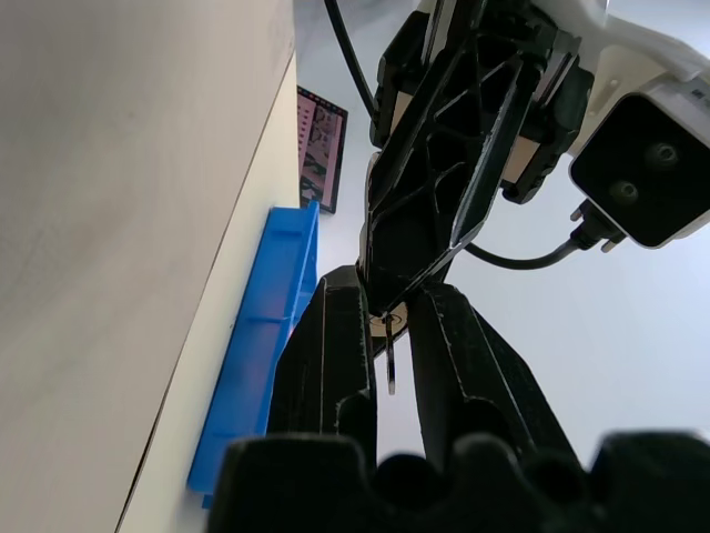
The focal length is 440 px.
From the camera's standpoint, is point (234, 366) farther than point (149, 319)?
Yes

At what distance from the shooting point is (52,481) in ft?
0.577

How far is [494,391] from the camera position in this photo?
63 mm

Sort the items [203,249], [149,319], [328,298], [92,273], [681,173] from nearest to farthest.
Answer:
[328,298] → [681,173] → [92,273] → [149,319] → [203,249]

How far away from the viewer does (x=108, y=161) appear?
177mm

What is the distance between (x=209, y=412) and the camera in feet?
1.240

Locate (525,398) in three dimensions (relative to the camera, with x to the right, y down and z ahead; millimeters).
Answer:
(26, 19, 63)

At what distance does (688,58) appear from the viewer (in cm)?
11.8

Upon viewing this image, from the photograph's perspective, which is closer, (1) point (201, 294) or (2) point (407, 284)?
(2) point (407, 284)

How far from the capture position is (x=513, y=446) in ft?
0.198

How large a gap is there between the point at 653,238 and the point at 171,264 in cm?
23.6

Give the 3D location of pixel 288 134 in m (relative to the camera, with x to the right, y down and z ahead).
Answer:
(-0.078, -0.170, 0.570)

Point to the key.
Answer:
[391,361]

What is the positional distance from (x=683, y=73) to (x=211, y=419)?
374 mm

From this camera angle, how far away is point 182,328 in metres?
0.296

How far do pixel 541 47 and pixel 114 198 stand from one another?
0.555 feet

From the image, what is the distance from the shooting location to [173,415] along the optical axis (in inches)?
11.73

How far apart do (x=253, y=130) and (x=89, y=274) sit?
0.851 ft
